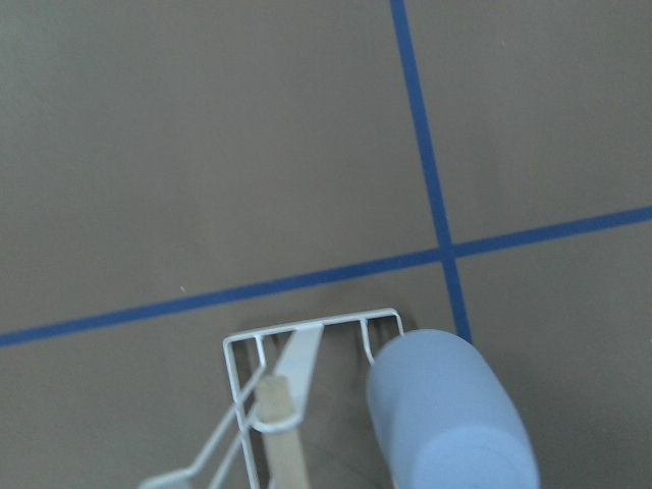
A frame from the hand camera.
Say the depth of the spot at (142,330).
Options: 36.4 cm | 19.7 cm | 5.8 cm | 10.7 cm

36.4 cm

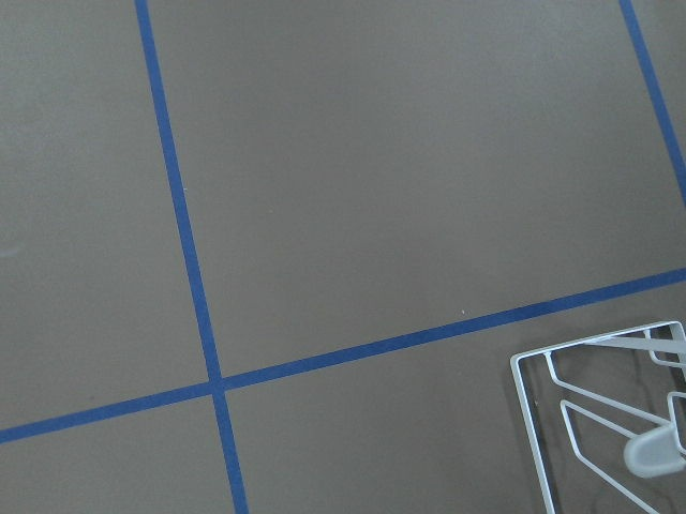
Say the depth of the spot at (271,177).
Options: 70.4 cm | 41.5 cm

41.5 cm

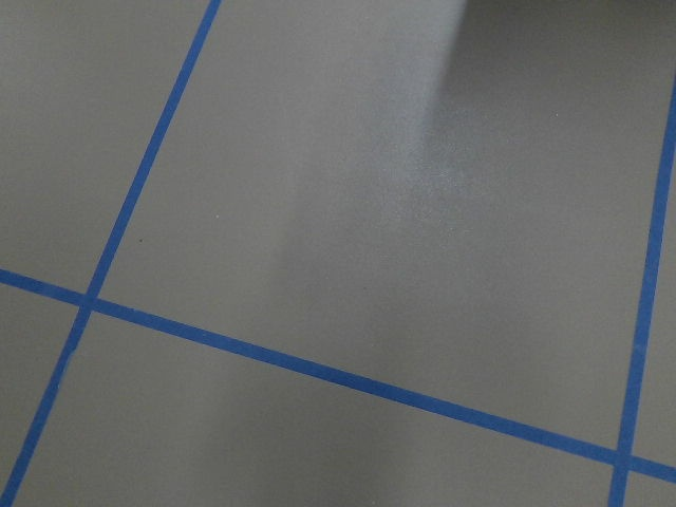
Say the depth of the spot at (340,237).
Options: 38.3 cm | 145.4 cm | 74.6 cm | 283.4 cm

38.3 cm

